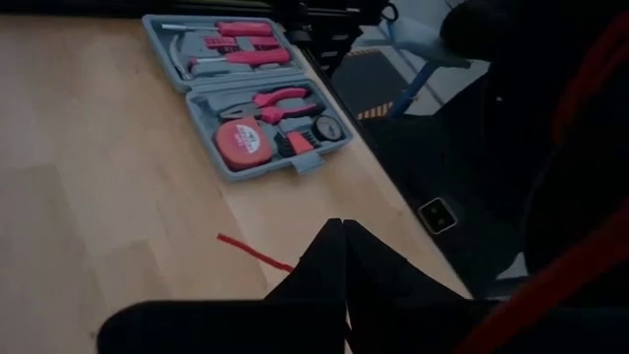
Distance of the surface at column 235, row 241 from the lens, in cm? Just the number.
32.7
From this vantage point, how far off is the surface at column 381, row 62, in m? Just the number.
1.990
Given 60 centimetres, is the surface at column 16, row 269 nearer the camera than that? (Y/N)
Y
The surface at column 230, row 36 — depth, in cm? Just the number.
46.0
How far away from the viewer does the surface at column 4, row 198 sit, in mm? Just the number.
258
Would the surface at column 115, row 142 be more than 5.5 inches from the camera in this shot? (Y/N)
Y
